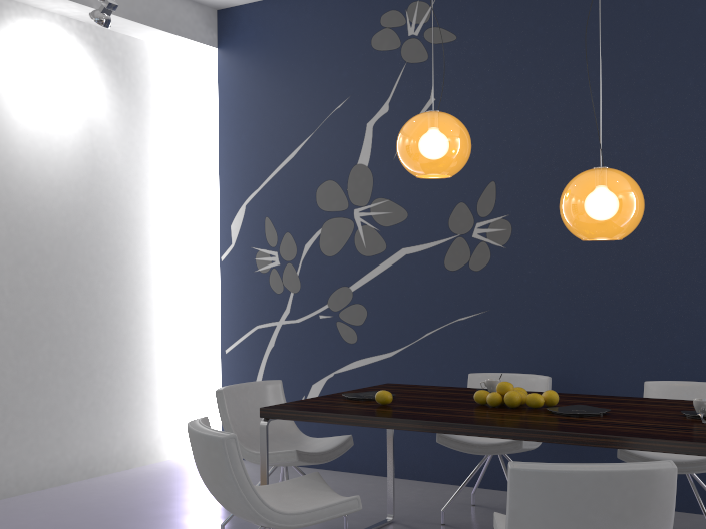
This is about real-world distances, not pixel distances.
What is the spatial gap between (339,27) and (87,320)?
273cm

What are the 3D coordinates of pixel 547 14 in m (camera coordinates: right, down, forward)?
(1.21, -1.56, 5.55)

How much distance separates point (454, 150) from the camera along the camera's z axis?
4.10 m

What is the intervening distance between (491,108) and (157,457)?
3.62m

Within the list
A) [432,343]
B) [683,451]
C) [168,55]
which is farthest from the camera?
[168,55]

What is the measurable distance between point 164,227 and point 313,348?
60.3 inches

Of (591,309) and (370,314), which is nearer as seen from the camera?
(591,309)

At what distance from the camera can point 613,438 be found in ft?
10.4

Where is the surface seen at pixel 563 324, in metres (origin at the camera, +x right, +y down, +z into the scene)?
(1.31, 0.37, 5.45)

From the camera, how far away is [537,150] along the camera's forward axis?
18.3ft

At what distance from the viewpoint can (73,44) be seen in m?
6.31

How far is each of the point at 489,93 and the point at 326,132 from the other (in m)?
1.31

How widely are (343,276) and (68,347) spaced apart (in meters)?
1.95

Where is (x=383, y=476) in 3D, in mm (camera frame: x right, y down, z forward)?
(214, 1480, 6165)

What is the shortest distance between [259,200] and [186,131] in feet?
3.01

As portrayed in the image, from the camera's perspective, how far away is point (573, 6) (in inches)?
215

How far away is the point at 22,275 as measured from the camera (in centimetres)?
592

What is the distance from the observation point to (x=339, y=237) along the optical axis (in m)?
6.40

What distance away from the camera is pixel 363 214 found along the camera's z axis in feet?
20.6

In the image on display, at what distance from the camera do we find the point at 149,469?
6.60m

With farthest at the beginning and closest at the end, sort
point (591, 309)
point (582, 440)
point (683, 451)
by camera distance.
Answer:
point (591, 309)
point (582, 440)
point (683, 451)

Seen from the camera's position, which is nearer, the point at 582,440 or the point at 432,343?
the point at 582,440

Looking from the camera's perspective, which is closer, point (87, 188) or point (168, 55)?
point (87, 188)
